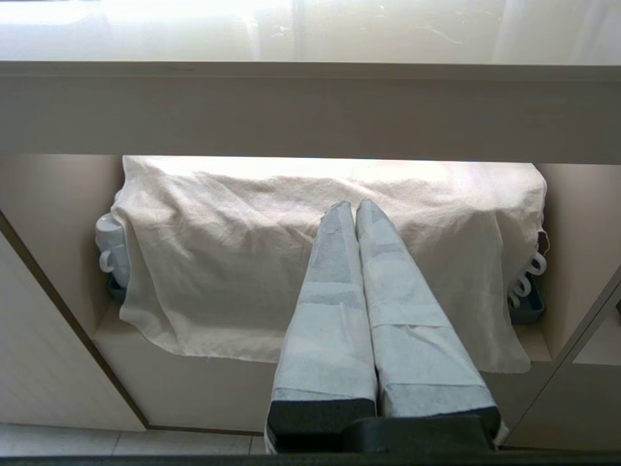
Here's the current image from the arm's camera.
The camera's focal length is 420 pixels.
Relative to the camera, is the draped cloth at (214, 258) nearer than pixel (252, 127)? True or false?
False

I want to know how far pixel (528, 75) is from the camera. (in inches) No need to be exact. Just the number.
15

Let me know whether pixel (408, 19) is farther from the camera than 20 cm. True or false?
True

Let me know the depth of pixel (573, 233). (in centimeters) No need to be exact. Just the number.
65

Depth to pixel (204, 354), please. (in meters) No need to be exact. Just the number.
0.73

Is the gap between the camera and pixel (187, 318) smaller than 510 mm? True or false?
False

